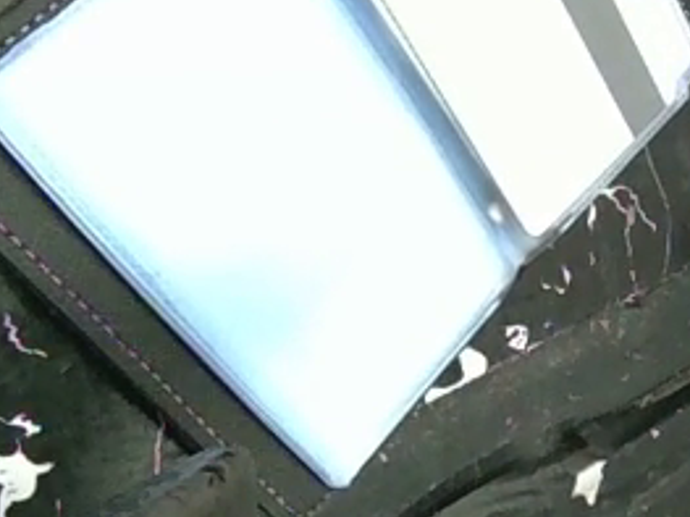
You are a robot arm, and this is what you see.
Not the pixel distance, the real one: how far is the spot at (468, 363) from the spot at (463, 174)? Approximately 1.7 in
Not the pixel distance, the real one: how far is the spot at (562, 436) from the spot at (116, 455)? Approximately 4.4 in
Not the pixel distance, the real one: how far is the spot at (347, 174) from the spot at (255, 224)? Approximately 0.8 in
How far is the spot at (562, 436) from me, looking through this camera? Approximately 10.8 in
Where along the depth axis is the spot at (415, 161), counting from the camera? Approximately 9.1 in
